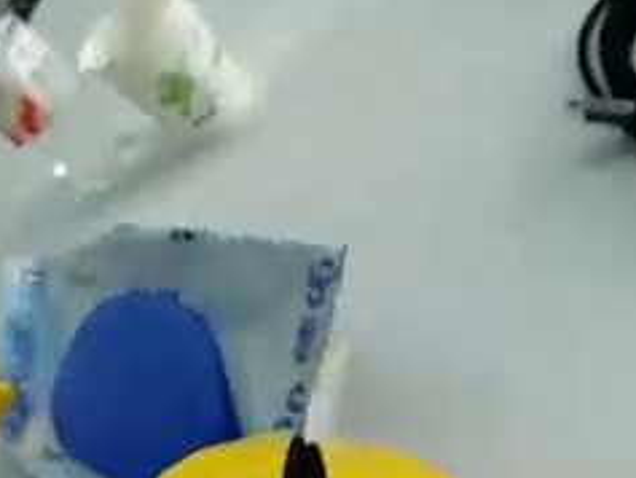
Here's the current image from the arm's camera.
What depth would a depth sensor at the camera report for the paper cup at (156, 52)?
26.8 cm

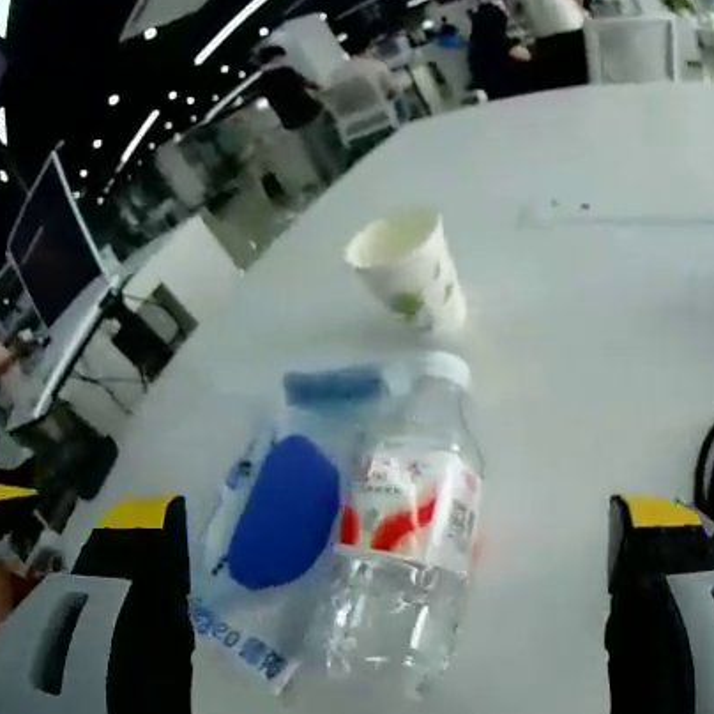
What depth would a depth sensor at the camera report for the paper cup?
21.9 cm

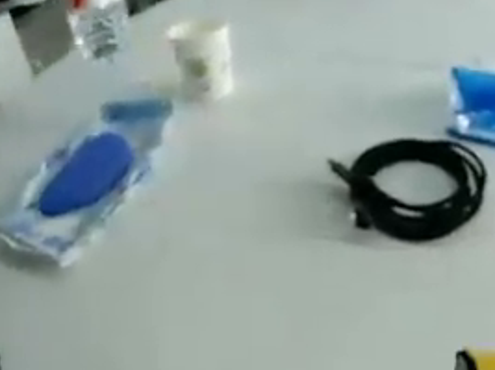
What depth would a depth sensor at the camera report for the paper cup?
38.2 cm

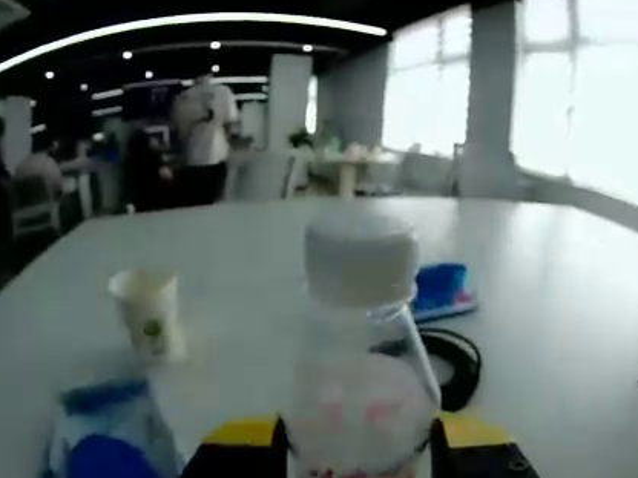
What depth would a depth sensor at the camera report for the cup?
23.4 cm

